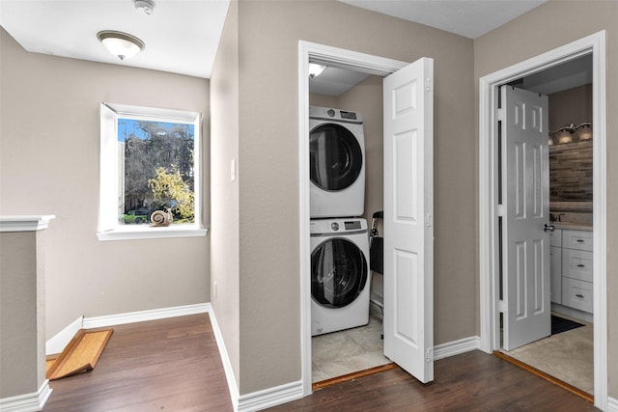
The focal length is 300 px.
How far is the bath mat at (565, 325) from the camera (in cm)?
289.5
